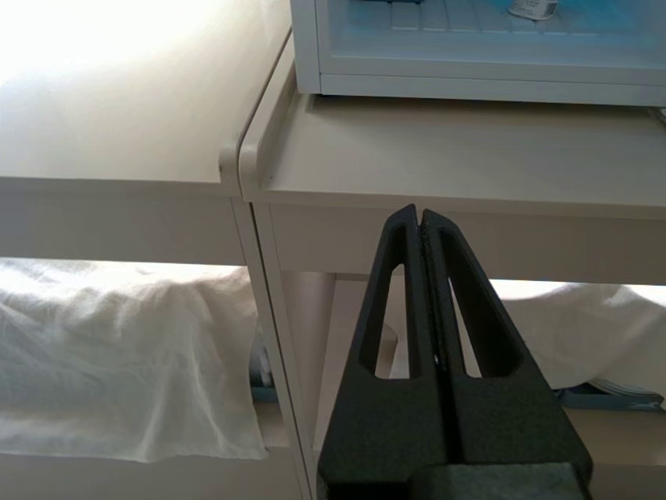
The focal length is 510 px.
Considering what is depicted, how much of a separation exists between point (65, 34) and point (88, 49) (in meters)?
0.064

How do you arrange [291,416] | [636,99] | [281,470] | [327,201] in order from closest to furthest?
1. [327,201]
2. [636,99]
3. [291,416]
4. [281,470]

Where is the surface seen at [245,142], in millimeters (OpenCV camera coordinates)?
(-67, -84, 406)

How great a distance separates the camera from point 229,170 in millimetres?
403

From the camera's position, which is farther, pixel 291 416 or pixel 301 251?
pixel 291 416

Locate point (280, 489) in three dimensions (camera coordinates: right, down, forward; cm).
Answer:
(-8.5, 39.7, 85.6)

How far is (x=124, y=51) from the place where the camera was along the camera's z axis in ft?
2.009

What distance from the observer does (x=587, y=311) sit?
0.651m

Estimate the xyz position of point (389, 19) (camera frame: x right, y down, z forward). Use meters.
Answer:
(0.058, -0.236, 0.518)

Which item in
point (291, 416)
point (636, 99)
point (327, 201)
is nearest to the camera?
point (327, 201)

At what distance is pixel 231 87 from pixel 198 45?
0.128 meters

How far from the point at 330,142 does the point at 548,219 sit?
0.648 feet

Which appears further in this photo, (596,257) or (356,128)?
(356,128)

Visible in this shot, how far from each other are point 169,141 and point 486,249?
0.293m

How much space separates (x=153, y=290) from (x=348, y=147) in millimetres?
410

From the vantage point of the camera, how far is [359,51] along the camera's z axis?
0.469 metres

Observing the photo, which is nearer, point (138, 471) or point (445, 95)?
point (445, 95)

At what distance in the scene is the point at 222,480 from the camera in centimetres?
84.2

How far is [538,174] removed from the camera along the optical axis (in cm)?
41.2

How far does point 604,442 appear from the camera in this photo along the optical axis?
752mm

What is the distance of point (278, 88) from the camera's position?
473 mm

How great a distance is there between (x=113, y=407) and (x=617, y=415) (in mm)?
780

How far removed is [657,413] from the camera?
30.30 inches
